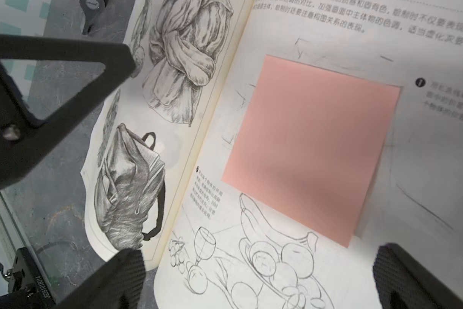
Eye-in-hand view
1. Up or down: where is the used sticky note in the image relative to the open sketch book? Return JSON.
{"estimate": "down"}
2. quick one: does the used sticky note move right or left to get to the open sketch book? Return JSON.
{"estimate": "right"}
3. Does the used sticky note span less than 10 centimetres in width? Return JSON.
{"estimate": true}
